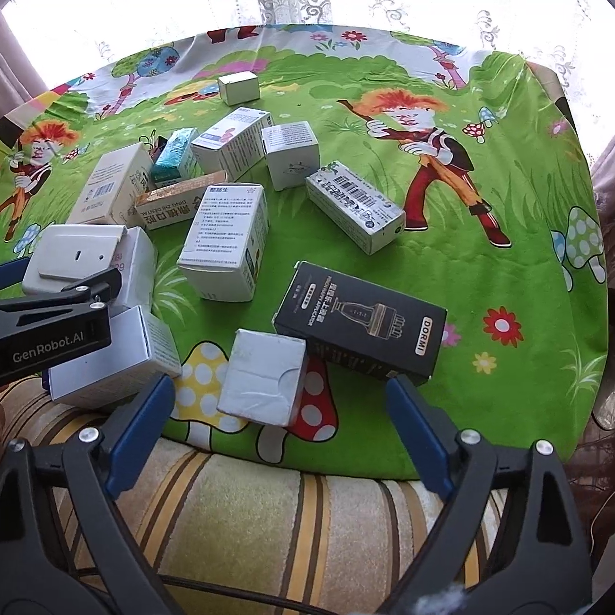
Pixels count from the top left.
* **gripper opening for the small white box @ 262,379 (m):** 0.035
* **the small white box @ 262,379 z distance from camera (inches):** 4.9
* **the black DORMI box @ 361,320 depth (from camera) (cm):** 13.5
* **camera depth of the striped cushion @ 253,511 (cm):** 10.9
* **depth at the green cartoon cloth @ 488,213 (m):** 0.198
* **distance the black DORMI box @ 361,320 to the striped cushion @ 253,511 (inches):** 4.2
